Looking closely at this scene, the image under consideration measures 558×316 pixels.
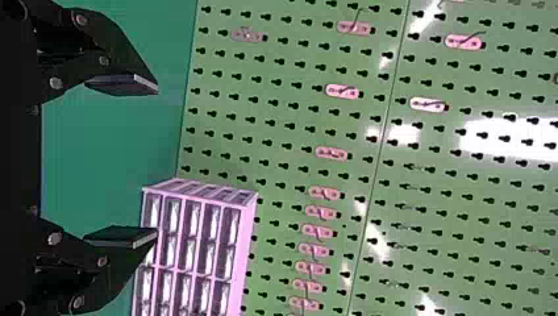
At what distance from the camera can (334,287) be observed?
2.383 ft

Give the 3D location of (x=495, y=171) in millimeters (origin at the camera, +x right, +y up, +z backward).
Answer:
(512, -28, -663)

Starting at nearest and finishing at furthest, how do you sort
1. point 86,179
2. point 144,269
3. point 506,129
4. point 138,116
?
1. point 86,179
2. point 138,116
3. point 144,269
4. point 506,129

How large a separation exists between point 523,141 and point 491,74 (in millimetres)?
185

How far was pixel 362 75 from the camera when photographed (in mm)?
693

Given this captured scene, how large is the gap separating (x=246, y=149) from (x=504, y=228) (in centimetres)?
65.0

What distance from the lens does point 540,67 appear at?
63.3cm

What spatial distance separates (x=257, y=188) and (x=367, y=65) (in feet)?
1.316

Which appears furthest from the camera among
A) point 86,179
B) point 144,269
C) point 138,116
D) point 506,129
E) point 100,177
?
point 506,129

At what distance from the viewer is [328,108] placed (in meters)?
0.686

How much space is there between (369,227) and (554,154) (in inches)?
17.72

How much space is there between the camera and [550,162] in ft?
2.134

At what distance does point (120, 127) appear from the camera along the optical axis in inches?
19.22

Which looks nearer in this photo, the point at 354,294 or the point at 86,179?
the point at 86,179

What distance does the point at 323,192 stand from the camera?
71.0cm

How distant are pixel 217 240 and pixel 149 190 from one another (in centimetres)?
17.7

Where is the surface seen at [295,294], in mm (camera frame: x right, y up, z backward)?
(45, -350, -737)

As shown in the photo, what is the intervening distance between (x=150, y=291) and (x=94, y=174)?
11.97 inches

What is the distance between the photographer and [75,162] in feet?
1.327

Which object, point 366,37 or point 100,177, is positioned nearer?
point 100,177

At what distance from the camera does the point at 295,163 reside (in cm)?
70.6

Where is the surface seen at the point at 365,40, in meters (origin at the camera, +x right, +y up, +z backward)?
(0.204, 0.281, -0.663)

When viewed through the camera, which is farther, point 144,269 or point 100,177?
point 144,269
